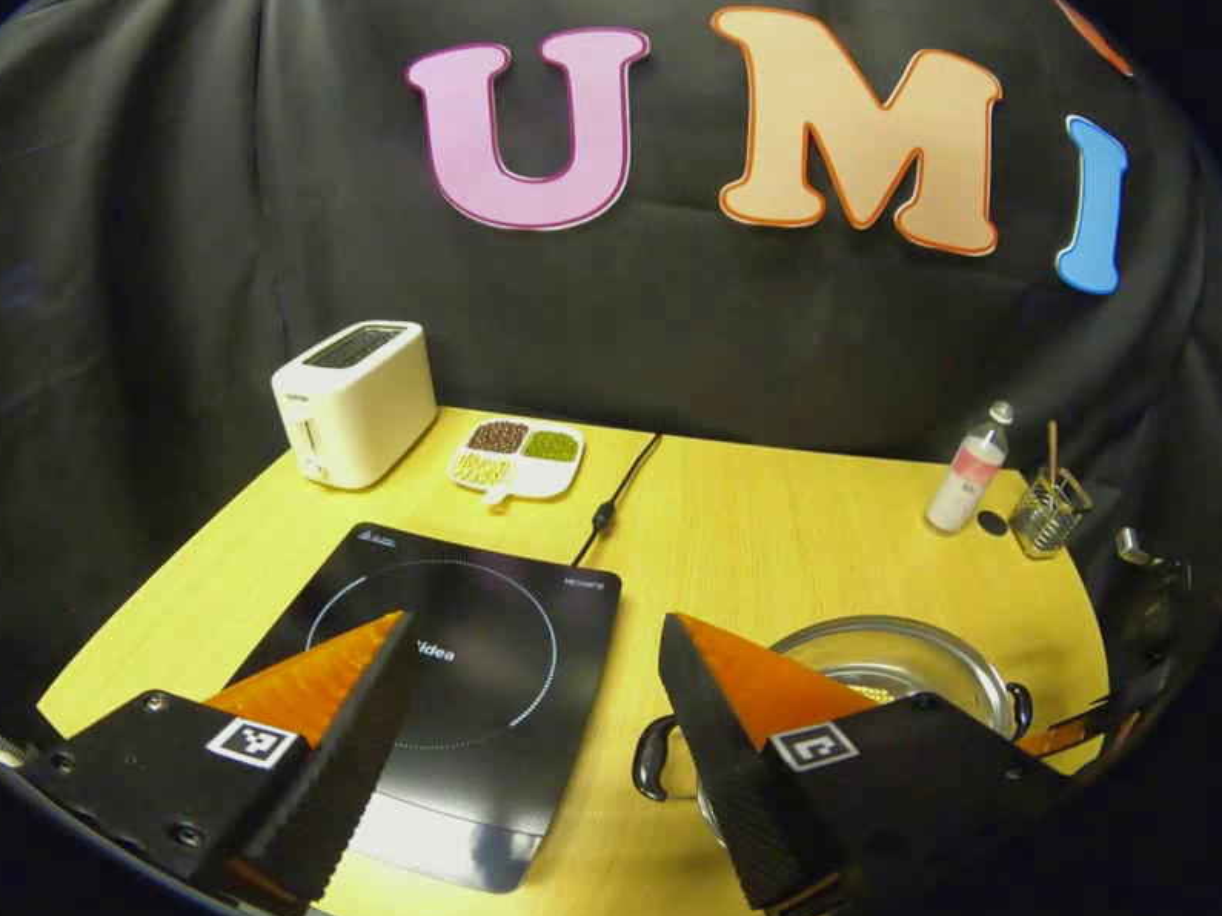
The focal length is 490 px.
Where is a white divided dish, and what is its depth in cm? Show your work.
Location: (498, 464)
Endpoints: (454, 454), (575, 471)
Size in the image = sqrt((575 - 454)**2 + (471 - 454)**2) = 122 px
True size ~ 15.2 cm
Distance from the camera = focal length * true size / size in the image = 490 * 15.2 / 122 = 61.0 cm
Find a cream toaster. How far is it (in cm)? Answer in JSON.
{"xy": [354, 388], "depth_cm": 50.5}
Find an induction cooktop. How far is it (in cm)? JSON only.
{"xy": [512, 615], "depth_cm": 34.8}
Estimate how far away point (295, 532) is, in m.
0.482
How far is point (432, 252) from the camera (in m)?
0.615
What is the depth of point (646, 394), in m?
0.634
